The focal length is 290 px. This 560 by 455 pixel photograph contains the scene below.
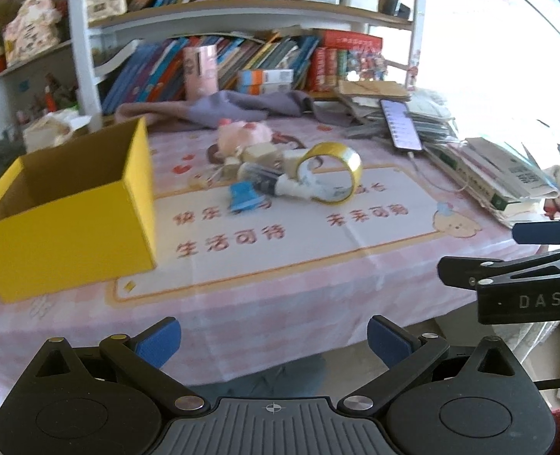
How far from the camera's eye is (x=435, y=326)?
101.4cm

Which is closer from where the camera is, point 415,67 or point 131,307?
point 131,307

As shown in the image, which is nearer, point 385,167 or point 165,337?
point 165,337

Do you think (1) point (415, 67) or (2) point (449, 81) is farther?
(2) point (449, 81)

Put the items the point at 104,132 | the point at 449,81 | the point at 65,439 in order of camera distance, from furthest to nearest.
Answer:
the point at 449,81, the point at 104,132, the point at 65,439

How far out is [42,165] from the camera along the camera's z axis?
0.344 metres

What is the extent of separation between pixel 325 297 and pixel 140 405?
0.885 feet

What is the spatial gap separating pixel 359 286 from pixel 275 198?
0.182m

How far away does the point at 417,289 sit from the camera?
1.178 feet

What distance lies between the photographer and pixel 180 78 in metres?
0.694

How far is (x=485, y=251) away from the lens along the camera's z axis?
1.180ft

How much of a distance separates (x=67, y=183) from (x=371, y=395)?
0.509m

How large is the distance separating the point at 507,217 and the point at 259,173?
0.454 metres

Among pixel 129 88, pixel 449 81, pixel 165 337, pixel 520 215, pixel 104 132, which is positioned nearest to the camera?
pixel 165 337

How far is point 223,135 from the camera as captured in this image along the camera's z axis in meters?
0.470

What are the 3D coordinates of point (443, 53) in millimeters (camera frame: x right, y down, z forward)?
(772, -847, 1022)

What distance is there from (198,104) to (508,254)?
0.704 meters

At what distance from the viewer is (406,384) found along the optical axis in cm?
6.2

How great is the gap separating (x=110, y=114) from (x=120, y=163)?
43.4cm

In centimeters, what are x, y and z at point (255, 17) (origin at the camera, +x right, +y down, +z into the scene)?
(-7.4, -68.4, 75.0)

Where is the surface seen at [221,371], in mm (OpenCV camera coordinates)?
(-81, 198, 358)

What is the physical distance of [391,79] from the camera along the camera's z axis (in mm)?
831

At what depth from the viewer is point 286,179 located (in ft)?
1.356
